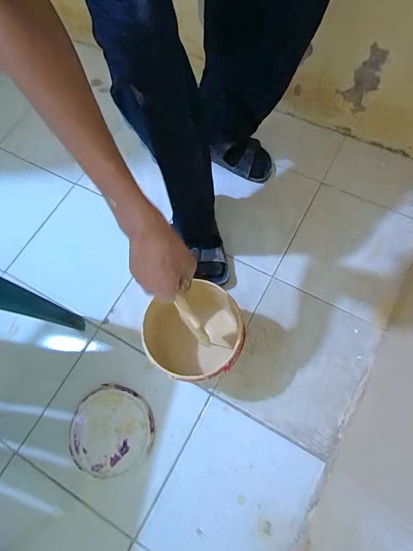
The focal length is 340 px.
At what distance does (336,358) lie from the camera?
2.334ft

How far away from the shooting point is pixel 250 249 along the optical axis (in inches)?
32.26

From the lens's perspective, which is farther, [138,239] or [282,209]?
[282,209]

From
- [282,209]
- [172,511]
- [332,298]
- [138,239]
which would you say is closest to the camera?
[138,239]

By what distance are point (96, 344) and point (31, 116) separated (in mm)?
773

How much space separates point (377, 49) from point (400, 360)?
0.644 metres

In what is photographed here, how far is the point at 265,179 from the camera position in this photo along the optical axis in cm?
88.1

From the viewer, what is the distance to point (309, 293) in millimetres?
775

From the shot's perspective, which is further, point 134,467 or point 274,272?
point 274,272

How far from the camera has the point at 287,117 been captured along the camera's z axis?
954mm

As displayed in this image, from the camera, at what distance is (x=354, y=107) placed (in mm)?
855

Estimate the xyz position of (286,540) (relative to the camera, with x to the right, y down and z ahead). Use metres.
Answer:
(0.143, 0.477, 0.603)

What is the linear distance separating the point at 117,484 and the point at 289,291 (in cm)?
54.1

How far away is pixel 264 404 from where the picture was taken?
70.1 cm

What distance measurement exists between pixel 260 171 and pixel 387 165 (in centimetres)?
33.4

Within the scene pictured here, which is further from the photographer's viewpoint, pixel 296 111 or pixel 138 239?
pixel 296 111

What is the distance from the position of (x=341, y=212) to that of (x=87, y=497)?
33.25 inches

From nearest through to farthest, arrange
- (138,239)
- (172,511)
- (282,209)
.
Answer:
(138,239) < (172,511) < (282,209)

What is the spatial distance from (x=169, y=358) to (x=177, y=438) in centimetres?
16.0

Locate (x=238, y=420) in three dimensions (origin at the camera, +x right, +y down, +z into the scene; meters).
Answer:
(0.067, 0.300, 0.694)

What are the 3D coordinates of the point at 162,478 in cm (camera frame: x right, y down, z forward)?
(-8.6, 40.1, 66.2)

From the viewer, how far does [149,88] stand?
0.429 metres

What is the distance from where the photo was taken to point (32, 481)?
0.678 meters
